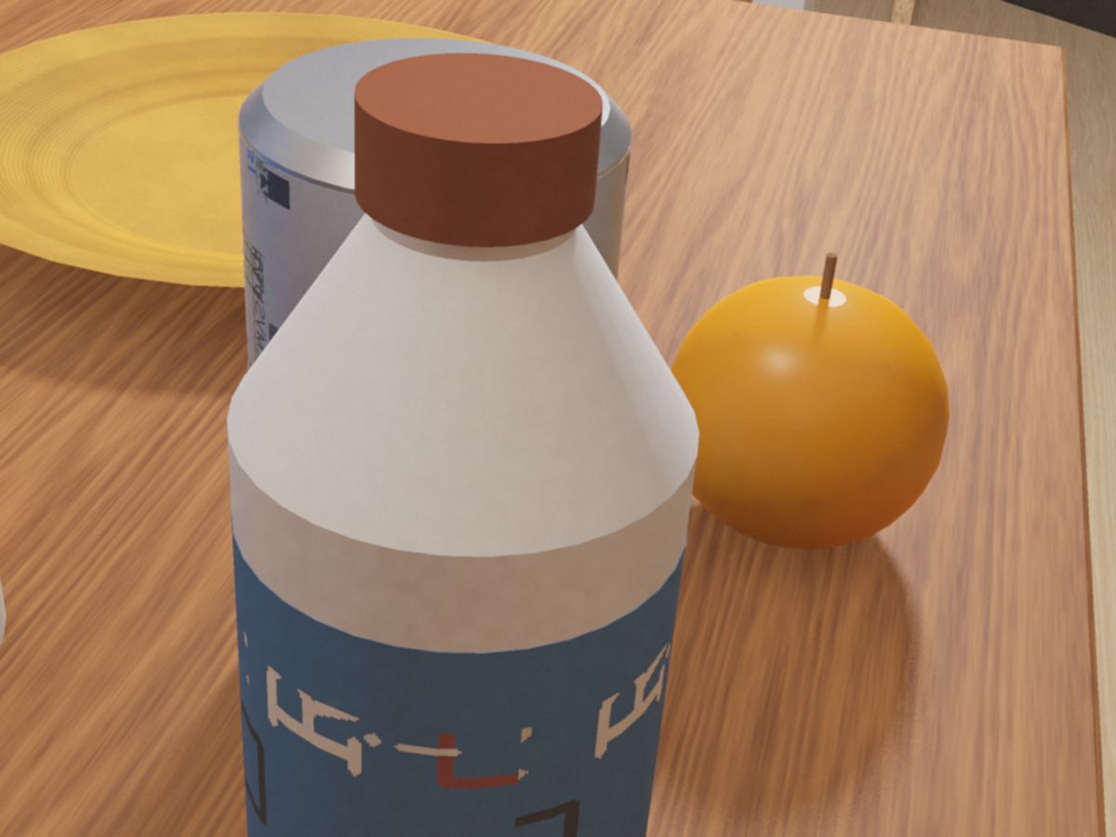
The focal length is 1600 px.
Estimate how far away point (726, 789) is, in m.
0.305
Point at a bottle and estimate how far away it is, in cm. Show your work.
Position in the image: (459, 488)
Edges: (228, 445), (697, 445)
Size in the image = 697 − 228 = 469 px
Physical size ≈ 6.1 cm
Depth = focal length × physical size ÷ size in the image = 1600 × 6.1 ÷ 469 = 20.8 cm
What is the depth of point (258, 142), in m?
0.255
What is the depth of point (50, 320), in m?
0.441
